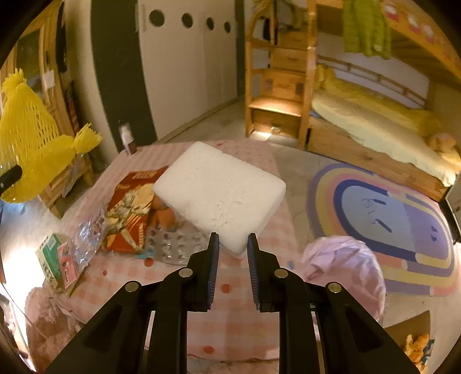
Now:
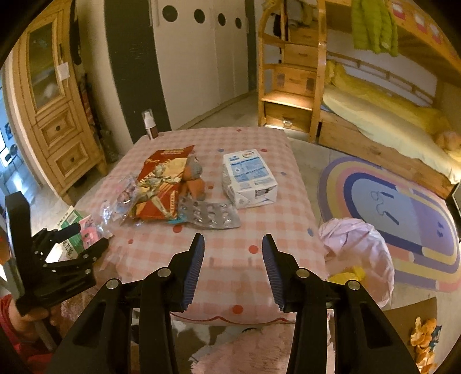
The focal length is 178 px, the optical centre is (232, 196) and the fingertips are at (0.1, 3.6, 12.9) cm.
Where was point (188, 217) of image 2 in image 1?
[156, 254]
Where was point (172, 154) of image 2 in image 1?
[143, 178]
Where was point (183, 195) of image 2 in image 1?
[152, 227]
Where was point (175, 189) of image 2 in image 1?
[143, 222]
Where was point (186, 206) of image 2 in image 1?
[154, 240]
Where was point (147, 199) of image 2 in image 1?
[116, 231]
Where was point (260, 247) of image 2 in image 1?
[233, 285]
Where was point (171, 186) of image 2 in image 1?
[139, 218]
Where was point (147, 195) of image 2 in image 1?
[116, 227]
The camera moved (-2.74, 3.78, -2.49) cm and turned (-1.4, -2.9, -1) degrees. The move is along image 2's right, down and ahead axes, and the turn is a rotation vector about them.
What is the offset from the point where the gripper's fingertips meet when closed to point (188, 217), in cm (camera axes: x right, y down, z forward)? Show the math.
In image 1: (156, 254)
Lens distortion: too large to triangulate
Estimated depth: about 23.7 cm
Right of the camera: about -6.0 cm
Down from the camera: about 3.0 cm
From the fingertips = (right, down, depth) - fingertips = (-6.0, 3.0, 23.7) - (0.1, 3.6, 12.9) = (-6.1, -0.6, 10.8) cm
Between the fingers? no
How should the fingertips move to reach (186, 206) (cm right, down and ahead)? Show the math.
In image 1: (154, 240)
Lens distortion: too large to triangulate
Estimated depth: about 24.8 cm
Right of the camera: about -6.6 cm
Down from the camera: about 1.5 cm
From the fingertips = (right, down, depth) - fingertips = (-6.6, 1.5, 24.8) - (0.1, 3.6, 12.9) = (-6.7, -2.1, 11.9) cm
Between the fingers? no
